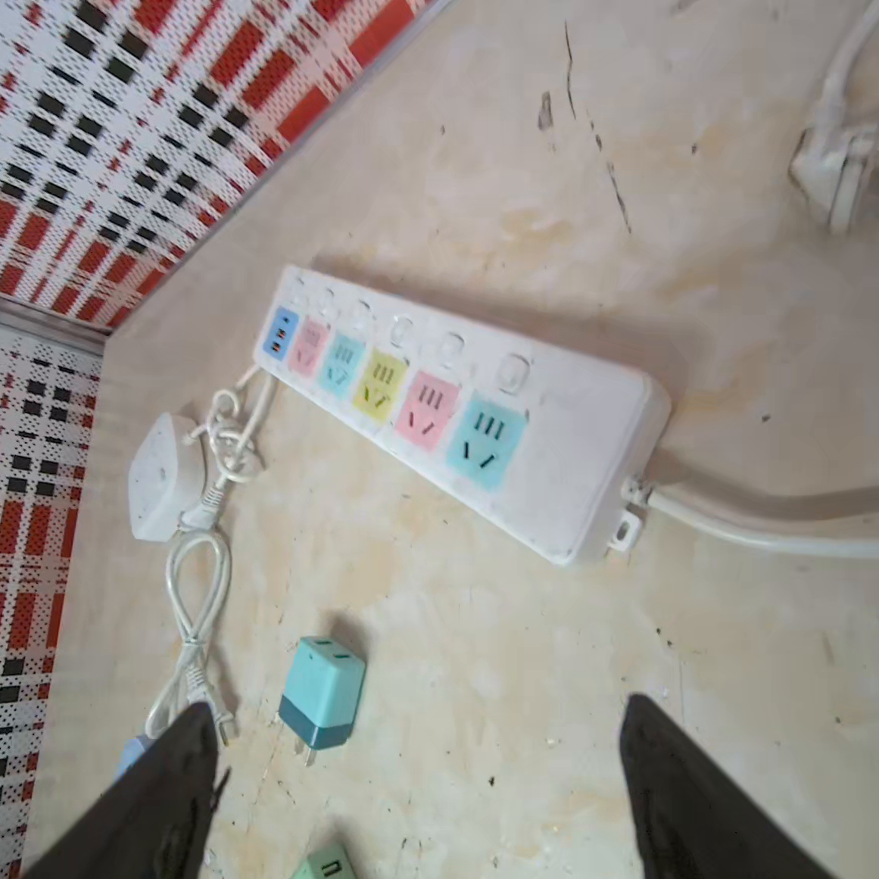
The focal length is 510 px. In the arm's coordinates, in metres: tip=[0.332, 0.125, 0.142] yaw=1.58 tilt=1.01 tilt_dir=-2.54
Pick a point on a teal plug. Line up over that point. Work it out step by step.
Teal plug: at (322, 691)
Spot straight below the gripper: (653, 682)
Gap right in the image: about -0.164 m
Gap up in the image: about -0.014 m
Image right, in the arm's axes = (cos(yaw), sin(yaw)) = (cos(1.58), sin(1.58)) = (-0.009, 1.000)
Image up, in the arm's axes = (-sin(yaw), cos(yaw)) = (-1.000, -0.009)
Move = gap right * image right + gap up * image up = -0.164 * (-0.009, 1.000) + (-0.014) * (-1.000, -0.009) = (0.015, -0.164) m
New position = tip + move = (0.332, 0.125) + (0.015, -0.164) = (0.347, -0.039) m
Distance to move = sqrt(0.015^2 + (-0.164)^2) = 0.165 m
Already lined up (within 0.02 m)? 0.165 >= 0.02, so no
